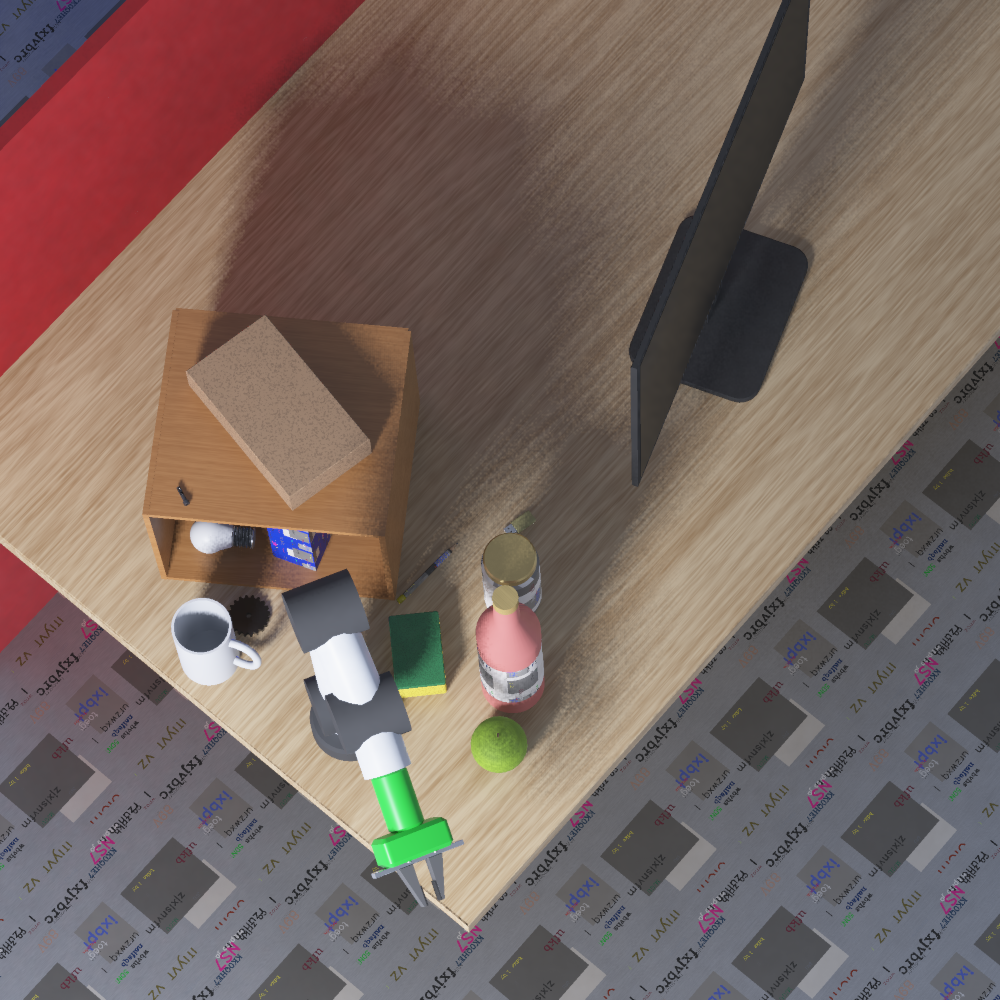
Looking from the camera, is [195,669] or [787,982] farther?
[787,982]

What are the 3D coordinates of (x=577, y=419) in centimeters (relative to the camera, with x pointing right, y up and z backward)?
(9.5, 9.9, -539.5)

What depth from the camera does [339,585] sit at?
4.913 meters

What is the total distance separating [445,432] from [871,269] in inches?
22.39

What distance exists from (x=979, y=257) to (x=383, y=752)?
1.059 m

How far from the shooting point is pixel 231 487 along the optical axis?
16.871 feet

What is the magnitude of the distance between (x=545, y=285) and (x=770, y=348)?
11.50 inches

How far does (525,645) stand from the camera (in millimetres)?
5077

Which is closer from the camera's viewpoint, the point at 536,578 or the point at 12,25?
the point at 536,578

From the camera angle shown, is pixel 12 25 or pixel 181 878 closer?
pixel 181 878

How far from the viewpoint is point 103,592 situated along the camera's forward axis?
17.497ft

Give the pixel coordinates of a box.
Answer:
(279, 412)

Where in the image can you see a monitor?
(724, 261)

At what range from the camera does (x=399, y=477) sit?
522.9cm

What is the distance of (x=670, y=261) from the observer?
17.903 feet

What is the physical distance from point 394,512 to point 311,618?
0.337 m

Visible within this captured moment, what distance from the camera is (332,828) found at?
5964 mm

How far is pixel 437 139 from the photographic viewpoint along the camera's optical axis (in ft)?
18.173

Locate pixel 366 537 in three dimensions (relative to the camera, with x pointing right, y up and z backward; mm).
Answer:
(-162, -46, -5340)
